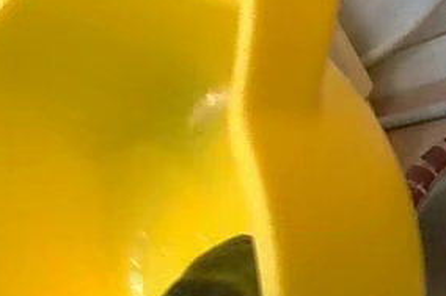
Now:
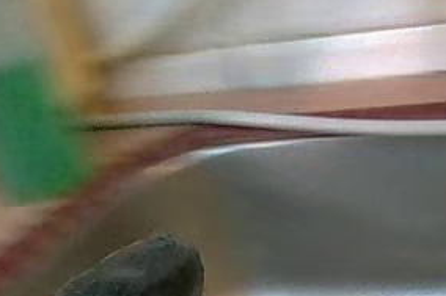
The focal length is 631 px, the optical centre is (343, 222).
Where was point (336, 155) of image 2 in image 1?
out of view
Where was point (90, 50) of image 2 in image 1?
[359, 51]
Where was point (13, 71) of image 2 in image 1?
hidden
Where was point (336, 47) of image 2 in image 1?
out of view
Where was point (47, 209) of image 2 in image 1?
hidden
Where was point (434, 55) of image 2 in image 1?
out of view
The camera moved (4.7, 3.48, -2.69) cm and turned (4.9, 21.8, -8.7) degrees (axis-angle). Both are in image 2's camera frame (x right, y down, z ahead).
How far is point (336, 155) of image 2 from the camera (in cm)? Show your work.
Same point in image 1: out of view, so can't triangulate
Depth ≈ 42.1 cm
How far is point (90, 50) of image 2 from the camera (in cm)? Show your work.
Same point in image 1: (359, 51)
Lens distortion: small
Corrected for the turn = (359, 51) rotated by (-4.9, -21.8, 8.7) degrees = (136, 86)
Parallax in x = 136 − 90 = 46 px
Pixels from centre = 136 − 343 = -207 px
Depth = (focal length × move right − pixels from centre × move ahead) ÷ parallax = (631 × 4.7 − (-207) × (-2.69)) ÷ 46 = (2965.7 − 556.83) ÷ 46 = 2408.87 ÷ 46 = 52.4 cm
